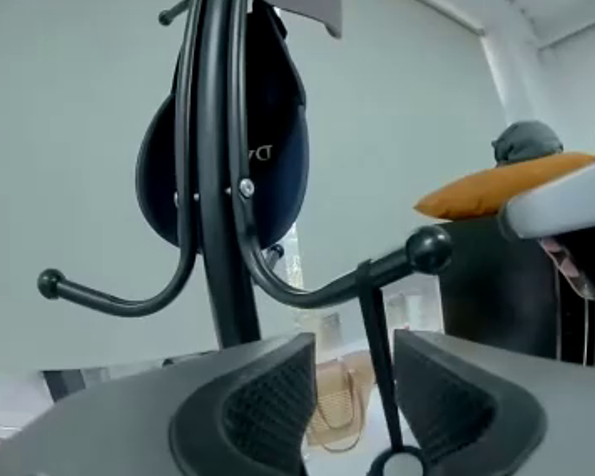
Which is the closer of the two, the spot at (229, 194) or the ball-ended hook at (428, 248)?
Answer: ball-ended hook at (428, 248)
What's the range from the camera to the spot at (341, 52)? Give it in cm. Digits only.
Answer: 93.3
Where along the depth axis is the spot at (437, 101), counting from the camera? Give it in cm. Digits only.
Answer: 110.6
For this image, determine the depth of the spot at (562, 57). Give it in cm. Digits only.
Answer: 131.9
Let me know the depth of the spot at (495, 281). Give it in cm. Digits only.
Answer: 52.9
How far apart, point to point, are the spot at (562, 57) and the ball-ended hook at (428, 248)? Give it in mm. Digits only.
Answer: 3474
